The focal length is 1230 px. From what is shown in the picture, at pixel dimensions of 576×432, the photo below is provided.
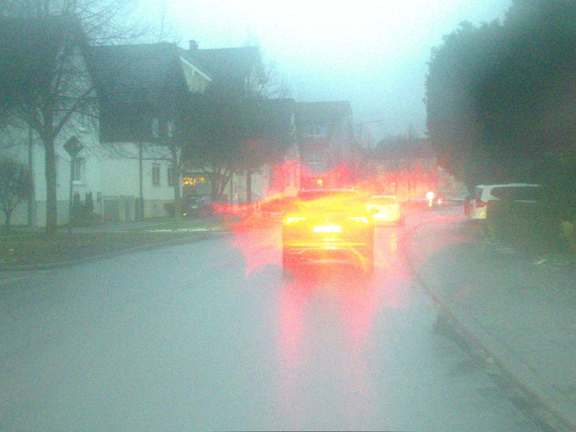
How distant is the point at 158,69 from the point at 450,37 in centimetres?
1088

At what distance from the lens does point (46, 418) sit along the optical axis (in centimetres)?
840

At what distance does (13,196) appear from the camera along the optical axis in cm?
4884

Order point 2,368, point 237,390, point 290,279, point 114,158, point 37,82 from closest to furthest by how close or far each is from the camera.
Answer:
point 237,390, point 2,368, point 290,279, point 37,82, point 114,158

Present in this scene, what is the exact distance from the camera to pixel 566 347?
39.0 feet

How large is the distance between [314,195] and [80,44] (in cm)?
925

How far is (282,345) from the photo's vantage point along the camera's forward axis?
1260 centimetres

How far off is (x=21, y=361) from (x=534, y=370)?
4589mm

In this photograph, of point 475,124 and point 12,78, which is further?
point 475,124

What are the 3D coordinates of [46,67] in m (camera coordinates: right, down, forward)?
(-5.80, -3.55, 29.66)

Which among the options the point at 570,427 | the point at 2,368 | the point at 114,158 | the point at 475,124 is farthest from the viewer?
the point at 114,158

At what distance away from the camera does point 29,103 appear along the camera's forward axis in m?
29.4

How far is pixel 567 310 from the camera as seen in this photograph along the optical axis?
14.8 metres

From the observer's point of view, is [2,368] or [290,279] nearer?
[2,368]

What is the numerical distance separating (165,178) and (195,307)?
193 ft

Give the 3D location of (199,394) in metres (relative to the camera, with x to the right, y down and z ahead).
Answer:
(-0.67, 1.36, 9.47)

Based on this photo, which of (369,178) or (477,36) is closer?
(369,178)

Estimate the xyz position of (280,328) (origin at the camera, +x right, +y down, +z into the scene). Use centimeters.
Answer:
(-8, 129, 1425)

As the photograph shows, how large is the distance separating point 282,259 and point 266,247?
374 mm

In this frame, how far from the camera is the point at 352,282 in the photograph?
23050 mm

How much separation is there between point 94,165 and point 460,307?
47.6 meters

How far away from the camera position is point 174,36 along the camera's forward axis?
133 feet

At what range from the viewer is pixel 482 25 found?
41.9m
